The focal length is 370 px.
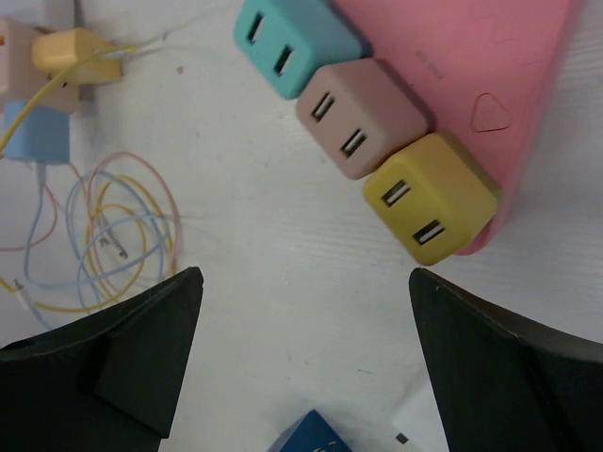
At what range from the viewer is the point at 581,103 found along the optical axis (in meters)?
0.16

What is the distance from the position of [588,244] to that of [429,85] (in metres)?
0.11

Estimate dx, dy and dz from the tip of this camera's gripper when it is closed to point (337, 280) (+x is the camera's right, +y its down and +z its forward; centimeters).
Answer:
(2.1, 1.4, 10.0)

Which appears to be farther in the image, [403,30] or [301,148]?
[301,148]

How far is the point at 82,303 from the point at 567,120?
0.50 meters

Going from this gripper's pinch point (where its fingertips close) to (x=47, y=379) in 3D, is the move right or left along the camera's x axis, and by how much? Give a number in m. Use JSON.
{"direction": "left", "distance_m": 0.042}

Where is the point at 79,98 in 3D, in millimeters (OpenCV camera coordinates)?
(-213, -124, 340)

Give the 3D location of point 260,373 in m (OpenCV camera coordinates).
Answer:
(-0.041, 0.121, 0.315)

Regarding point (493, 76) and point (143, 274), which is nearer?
point (493, 76)

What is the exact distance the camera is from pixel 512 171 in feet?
0.48

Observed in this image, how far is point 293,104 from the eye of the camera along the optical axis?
0.756ft

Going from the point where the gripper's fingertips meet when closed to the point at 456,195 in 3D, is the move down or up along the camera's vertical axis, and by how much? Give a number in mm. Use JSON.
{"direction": "up", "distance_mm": 31}

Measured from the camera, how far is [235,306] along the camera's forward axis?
1.011ft

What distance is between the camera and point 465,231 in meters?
0.13

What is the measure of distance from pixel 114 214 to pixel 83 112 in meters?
0.10

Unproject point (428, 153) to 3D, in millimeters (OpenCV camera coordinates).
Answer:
(43, -28, 135)

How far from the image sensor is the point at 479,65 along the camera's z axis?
141 mm

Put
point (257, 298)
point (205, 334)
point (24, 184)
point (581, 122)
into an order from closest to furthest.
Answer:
point (581, 122)
point (257, 298)
point (205, 334)
point (24, 184)

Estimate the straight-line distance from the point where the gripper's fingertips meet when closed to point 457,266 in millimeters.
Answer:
102

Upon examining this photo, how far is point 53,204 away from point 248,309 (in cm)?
28.1

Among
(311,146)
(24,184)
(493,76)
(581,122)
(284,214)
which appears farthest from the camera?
(24,184)

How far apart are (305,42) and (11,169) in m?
0.48

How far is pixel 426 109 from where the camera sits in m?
0.15

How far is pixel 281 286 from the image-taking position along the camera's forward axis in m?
0.28

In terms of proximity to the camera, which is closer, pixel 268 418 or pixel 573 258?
pixel 573 258

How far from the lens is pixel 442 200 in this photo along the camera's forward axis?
128mm

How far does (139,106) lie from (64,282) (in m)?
0.28
